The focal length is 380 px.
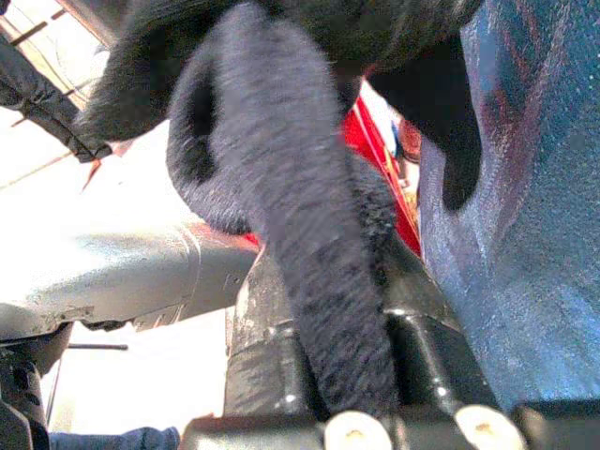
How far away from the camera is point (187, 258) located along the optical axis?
0.958ft

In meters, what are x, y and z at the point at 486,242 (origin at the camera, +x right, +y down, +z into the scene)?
(0.132, 0.015, 0.268)

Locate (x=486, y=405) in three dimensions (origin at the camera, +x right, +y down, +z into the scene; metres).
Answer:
(0.032, 0.031, 0.064)

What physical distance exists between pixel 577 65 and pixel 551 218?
73mm

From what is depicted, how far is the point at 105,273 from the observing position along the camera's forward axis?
25.2cm

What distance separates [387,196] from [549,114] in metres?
0.132

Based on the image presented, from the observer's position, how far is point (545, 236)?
185mm

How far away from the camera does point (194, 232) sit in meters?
0.309

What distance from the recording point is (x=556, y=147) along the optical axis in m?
0.155

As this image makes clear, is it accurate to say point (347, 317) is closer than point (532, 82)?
Yes

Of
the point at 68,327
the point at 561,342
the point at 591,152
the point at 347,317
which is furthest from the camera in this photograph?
the point at 68,327

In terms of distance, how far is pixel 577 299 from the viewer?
0.172 meters

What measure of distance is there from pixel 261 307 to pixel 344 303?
0.050 feet

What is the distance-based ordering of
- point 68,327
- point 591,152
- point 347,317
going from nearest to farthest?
point 347,317
point 591,152
point 68,327

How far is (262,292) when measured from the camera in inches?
2.55

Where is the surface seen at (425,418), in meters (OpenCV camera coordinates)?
(0.020, 0.031, 0.059)

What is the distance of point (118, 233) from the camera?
0.893 feet

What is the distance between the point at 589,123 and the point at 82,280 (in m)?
0.275

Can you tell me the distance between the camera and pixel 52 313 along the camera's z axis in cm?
24.0

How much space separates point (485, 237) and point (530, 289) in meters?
0.058

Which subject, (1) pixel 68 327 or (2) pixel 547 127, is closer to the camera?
(2) pixel 547 127

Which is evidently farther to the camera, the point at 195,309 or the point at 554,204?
the point at 195,309

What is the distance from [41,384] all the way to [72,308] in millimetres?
66
